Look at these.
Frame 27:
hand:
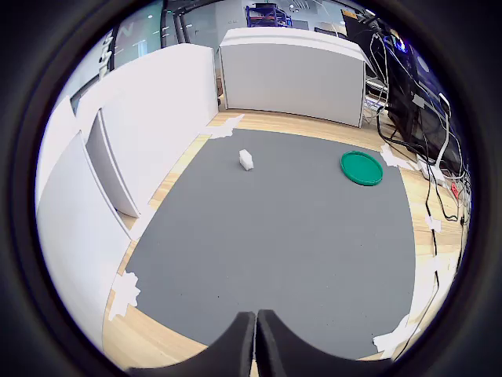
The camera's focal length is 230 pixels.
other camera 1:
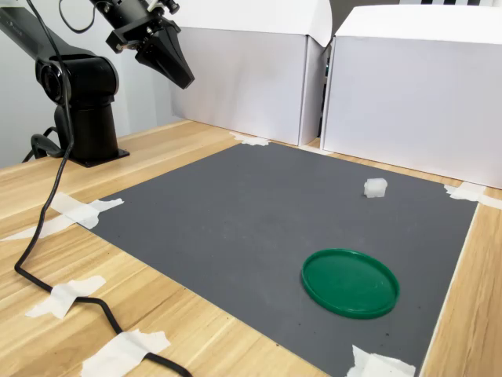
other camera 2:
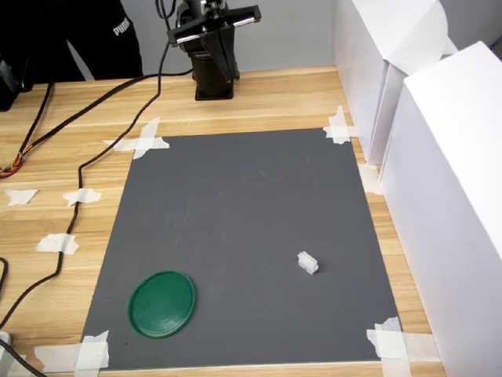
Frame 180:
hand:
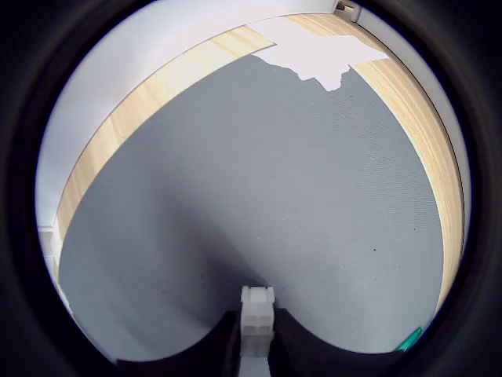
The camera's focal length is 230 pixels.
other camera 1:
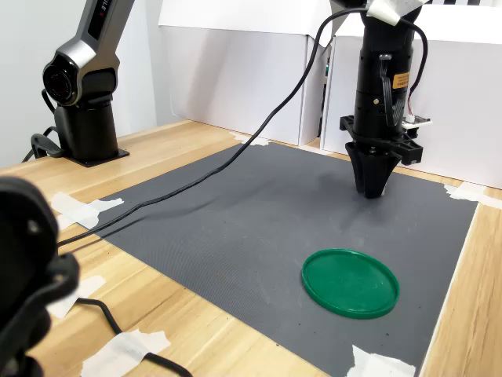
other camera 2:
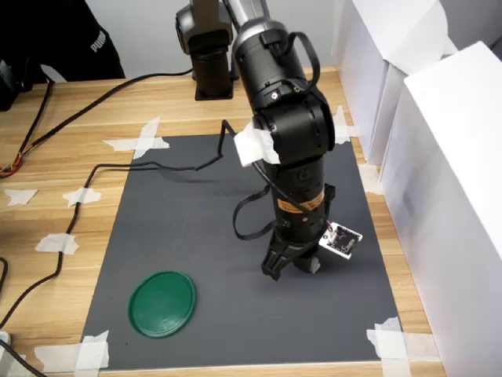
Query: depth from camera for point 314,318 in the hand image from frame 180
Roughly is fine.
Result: 3 inches
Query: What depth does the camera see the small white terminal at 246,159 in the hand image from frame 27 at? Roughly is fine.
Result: 14 inches
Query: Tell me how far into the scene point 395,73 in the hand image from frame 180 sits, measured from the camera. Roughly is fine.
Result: 4 inches
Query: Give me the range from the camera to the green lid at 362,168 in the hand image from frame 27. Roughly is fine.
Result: 13 inches
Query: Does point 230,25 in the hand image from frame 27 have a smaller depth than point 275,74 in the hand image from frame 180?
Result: no
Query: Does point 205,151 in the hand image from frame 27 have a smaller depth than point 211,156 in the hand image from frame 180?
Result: no
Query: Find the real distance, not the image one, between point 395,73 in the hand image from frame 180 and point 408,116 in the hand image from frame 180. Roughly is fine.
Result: 2 inches
